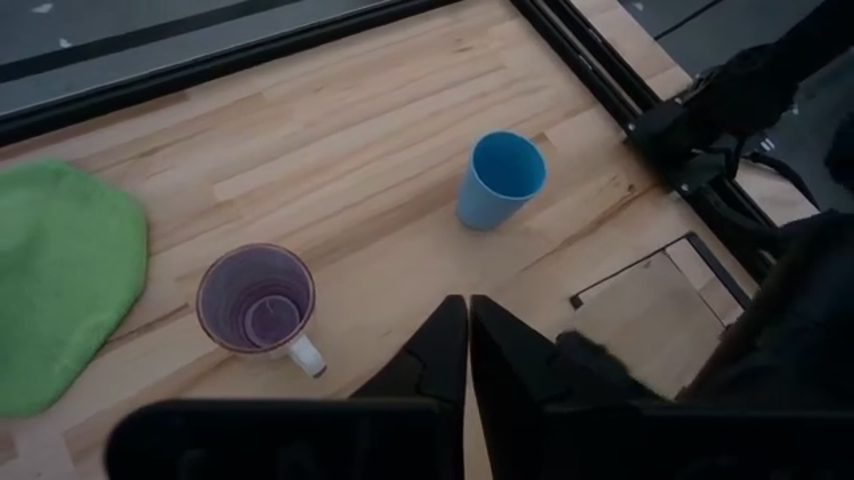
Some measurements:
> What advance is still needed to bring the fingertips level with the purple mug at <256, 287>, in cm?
25.1 cm.
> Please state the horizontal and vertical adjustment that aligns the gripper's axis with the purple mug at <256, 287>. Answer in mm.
165 mm left, 112 mm down.
